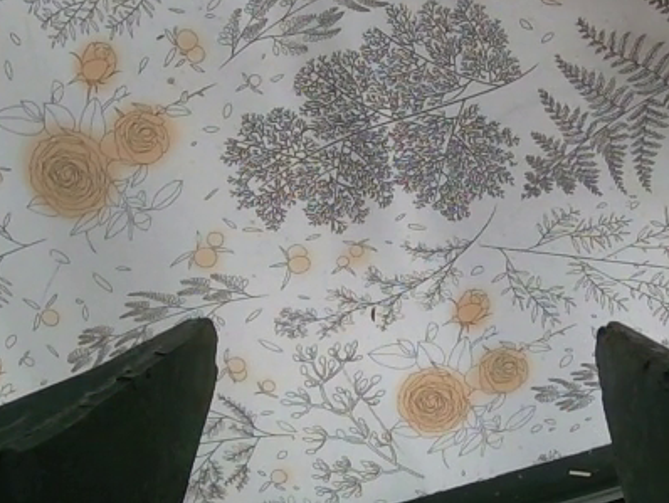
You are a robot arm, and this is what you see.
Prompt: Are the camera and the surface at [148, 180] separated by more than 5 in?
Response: Yes.

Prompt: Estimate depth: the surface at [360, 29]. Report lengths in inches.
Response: 12.3 in.

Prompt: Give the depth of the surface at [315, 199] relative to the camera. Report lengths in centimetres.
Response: 33.3 cm.

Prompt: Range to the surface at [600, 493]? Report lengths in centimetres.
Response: 36.6 cm.

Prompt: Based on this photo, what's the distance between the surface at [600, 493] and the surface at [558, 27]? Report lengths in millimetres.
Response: 261 mm.

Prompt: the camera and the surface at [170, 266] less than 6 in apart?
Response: No.

